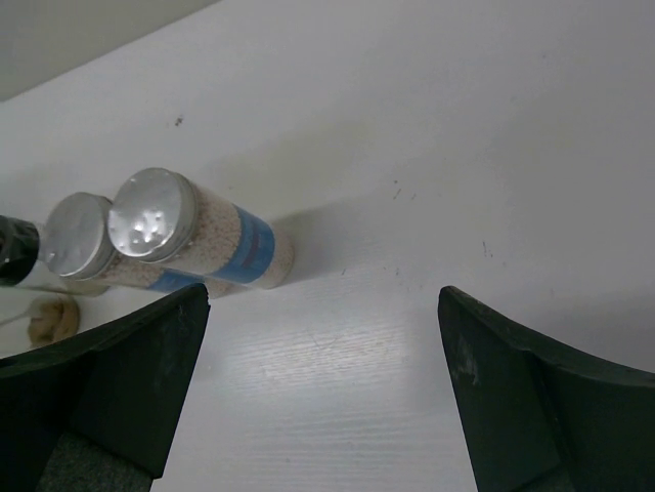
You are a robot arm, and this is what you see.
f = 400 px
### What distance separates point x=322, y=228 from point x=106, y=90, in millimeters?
~372 millimeters

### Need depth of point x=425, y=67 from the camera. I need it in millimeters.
~363 millimeters

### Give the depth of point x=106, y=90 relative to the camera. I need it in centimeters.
~51.5 centimeters

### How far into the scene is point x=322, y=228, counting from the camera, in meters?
~0.362 meters

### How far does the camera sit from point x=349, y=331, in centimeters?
~33.2 centimeters

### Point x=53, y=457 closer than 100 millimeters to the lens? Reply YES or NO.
YES

